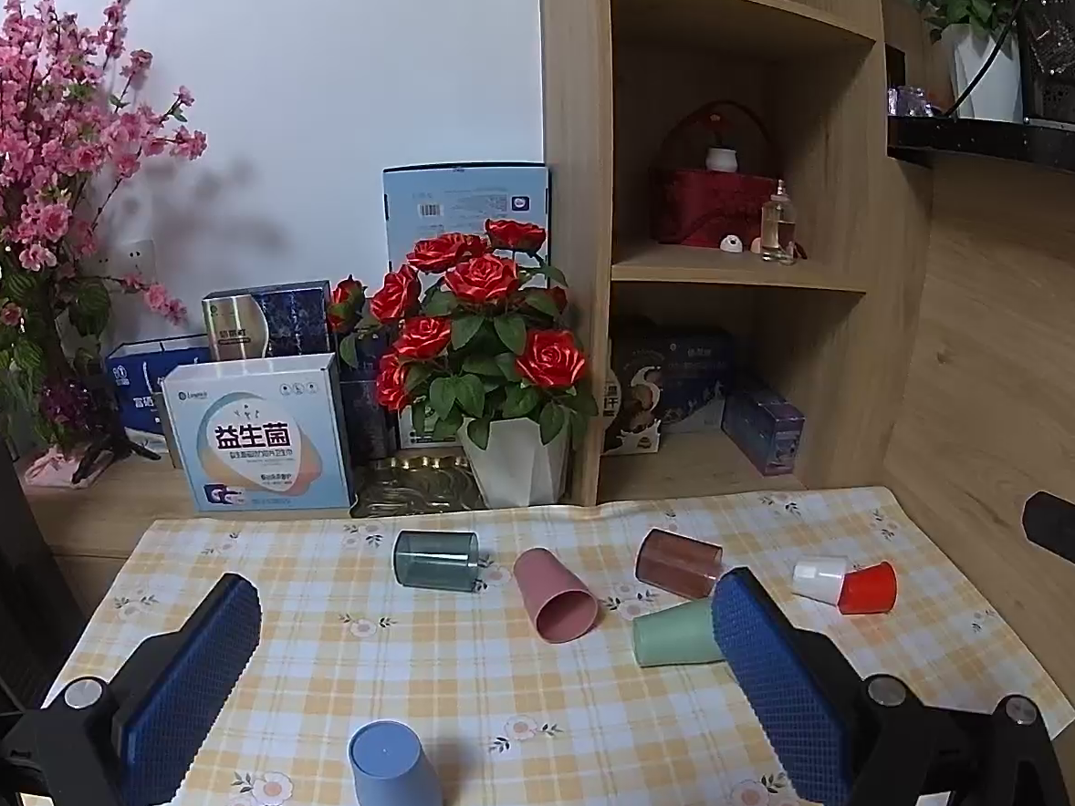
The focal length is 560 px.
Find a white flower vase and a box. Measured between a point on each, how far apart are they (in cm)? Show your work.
White flower vase: pixel (519, 471), depth ≈ 73.5 cm
Box: pixel (255, 427), depth ≈ 76.2 cm
Offset across the image ≈ 37.8 cm
Depth offset = 76.2 − 73.5 = 2.7 cm
Total distance = √(offset across the image² + depth offset²) = √(37.8² + 2.7²) = 37.9 cm
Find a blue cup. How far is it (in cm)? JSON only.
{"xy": [397, 789], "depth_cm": 31.8}
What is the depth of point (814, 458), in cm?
80.4
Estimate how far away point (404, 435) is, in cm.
98.2
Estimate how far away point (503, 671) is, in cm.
51.5
